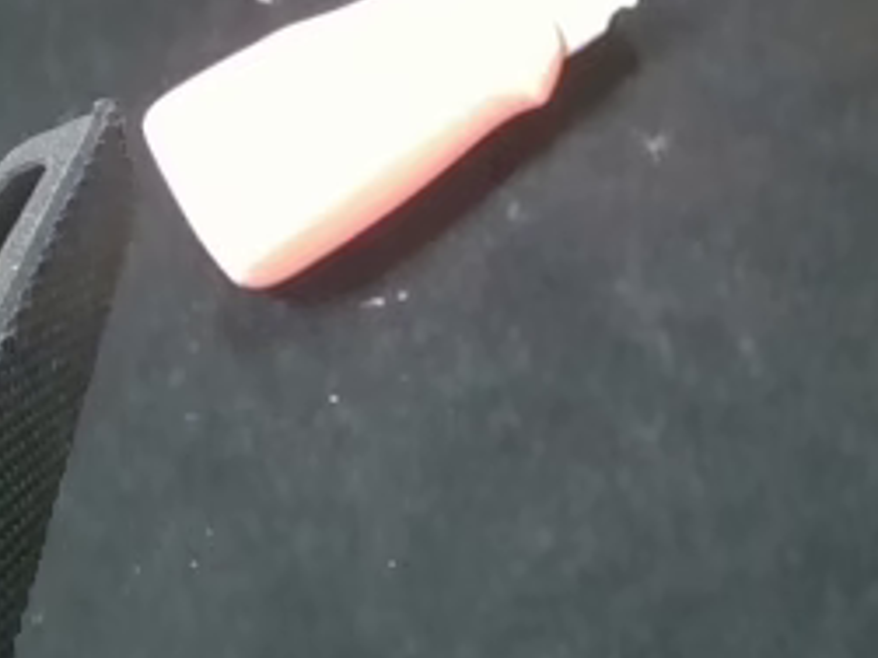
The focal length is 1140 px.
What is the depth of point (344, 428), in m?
0.247
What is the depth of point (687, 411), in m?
0.234
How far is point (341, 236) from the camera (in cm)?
25.8
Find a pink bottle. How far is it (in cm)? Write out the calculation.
Location: (362, 113)
Opposite edges: (353, 4), (450, 166)
Size in pixels = √((450 - 353)² + (166 - 4)²) = 189 px
Physical size ≈ 4.5 cm
Distance from the camera = focal length · physical size / size in pixels = 1140 · 4.5 / 189 = 27.1 cm
